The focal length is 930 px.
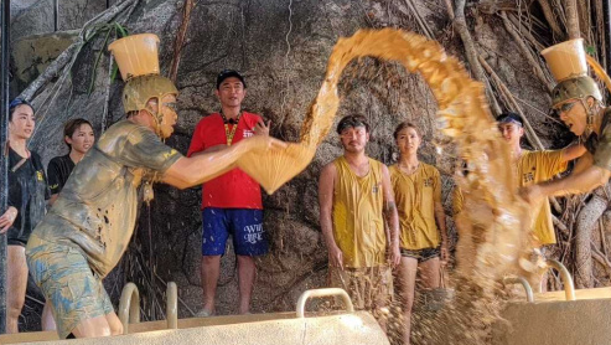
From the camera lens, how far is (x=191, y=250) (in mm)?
6804

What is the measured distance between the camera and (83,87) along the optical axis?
7.76 m

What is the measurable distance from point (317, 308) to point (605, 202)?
2.33m

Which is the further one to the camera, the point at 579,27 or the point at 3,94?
the point at 579,27

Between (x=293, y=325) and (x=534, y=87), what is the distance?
15.5ft

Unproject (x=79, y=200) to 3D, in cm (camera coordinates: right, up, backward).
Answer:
(-89, -11, -370)

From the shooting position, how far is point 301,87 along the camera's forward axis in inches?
277

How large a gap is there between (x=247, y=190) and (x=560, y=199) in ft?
8.36

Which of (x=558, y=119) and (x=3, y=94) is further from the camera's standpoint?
(x=558, y=119)

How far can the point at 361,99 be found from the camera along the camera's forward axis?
23.3 ft

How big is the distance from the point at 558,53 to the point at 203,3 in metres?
3.68

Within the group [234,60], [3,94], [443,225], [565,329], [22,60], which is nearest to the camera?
[565,329]

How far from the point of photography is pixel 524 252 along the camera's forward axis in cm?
476

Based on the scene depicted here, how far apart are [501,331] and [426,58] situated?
7.32 feet

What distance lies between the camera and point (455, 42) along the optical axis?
7.34 m

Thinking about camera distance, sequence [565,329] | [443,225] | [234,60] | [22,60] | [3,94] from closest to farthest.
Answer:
[565,329] < [3,94] < [443,225] < [234,60] < [22,60]

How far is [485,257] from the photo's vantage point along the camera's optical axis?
4835mm

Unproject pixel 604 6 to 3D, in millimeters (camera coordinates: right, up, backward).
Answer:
(2157, 1194, -6629)

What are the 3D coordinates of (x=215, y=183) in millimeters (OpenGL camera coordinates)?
(-573, -66, -5911)

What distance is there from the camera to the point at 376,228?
5812 millimetres

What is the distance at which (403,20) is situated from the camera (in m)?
7.35

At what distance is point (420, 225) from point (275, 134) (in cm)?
149

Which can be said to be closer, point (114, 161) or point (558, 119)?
point (114, 161)
